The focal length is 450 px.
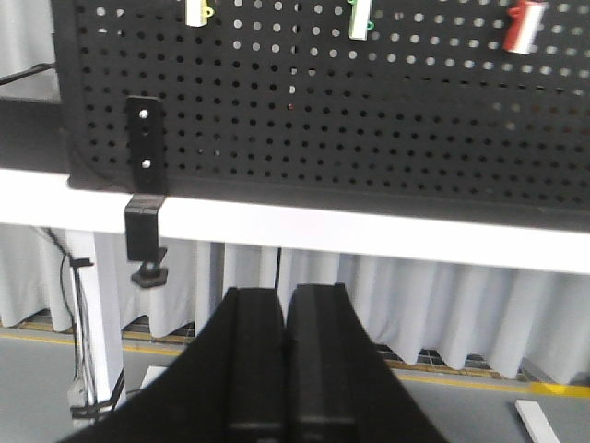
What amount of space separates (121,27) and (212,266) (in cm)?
95.4

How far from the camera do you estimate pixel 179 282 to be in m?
1.360

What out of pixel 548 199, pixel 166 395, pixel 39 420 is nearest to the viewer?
pixel 166 395

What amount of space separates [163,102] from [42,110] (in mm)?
125

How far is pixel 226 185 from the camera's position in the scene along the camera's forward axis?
43.3cm

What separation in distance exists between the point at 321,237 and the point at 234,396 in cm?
35.0

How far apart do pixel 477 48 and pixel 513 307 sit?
3.781 ft

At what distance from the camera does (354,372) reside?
3.17 inches

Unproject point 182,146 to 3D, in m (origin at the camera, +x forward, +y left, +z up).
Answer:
(0.419, 0.093, 0.051)

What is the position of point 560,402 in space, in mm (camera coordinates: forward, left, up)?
(1351, -809, -589)

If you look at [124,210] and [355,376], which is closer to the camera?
[355,376]

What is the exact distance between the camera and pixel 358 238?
0.427 meters

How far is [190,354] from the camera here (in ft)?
0.270

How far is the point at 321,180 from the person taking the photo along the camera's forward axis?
430 mm

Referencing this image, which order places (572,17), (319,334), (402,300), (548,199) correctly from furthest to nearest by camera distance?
(402,300) → (548,199) → (572,17) → (319,334)

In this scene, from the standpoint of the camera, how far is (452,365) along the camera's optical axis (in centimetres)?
140.3

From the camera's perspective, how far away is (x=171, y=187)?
43.6cm

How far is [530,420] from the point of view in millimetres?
1255

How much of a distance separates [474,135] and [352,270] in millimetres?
929

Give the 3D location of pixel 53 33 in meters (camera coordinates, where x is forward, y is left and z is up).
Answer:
(0.377, 0.189, 0.138)

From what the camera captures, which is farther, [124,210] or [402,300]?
[402,300]

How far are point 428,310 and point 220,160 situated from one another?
1.102 metres

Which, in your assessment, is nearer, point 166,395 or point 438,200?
point 166,395
